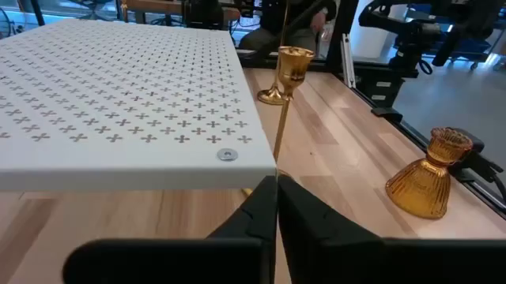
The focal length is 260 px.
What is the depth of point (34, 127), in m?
0.135
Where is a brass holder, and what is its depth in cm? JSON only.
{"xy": [269, 95], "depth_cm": 54.2}
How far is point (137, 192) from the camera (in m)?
0.289
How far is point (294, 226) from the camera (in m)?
0.078
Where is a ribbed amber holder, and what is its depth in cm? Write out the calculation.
Pixel: (417, 186)
Edges: (410, 212), (443, 127)
Size in the image = sqrt((443 - 410)^2 + (212 - 127)^2) = 91 px
Real size: about 10.8 cm
Distance = focal length * real size / size in the image = 260 * 10.8 / 91 = 30.9 cm
